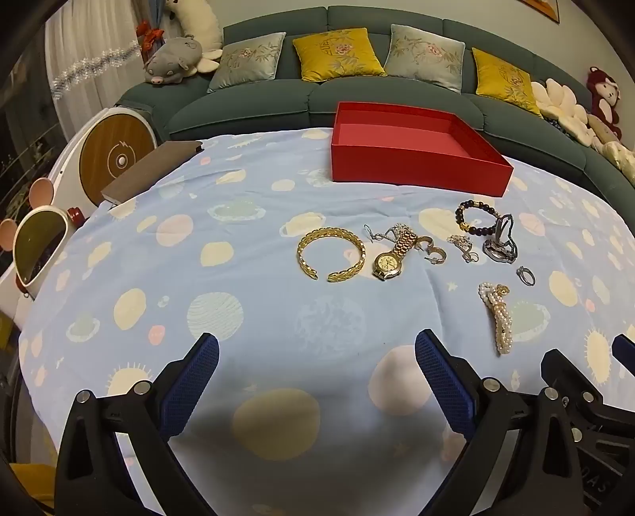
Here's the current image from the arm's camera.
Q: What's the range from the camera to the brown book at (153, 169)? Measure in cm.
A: 36.6
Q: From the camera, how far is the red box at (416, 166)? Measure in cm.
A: 25.7
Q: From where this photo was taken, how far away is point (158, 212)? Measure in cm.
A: 28.7
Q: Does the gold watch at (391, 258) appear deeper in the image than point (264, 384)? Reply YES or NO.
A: YES
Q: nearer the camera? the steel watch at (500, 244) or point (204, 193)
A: steel watch at (500, 244)
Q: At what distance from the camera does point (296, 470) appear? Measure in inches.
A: 4.3
